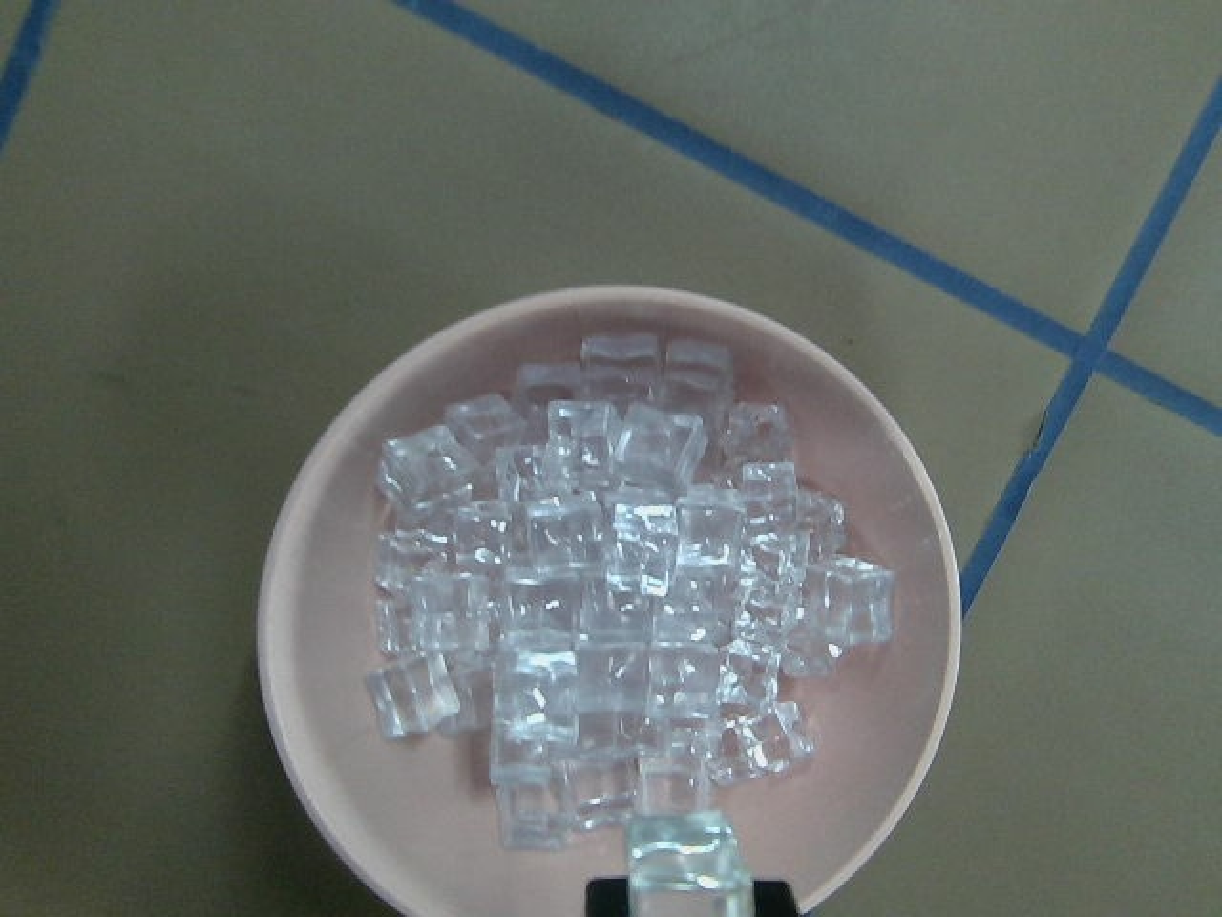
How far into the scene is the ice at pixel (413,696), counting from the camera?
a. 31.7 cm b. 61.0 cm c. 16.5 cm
a
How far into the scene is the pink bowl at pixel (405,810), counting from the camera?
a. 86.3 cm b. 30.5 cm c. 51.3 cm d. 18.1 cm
b
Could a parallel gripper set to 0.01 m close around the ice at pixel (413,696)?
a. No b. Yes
a
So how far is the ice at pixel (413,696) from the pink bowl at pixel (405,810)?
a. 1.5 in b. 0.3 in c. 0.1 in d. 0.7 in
a
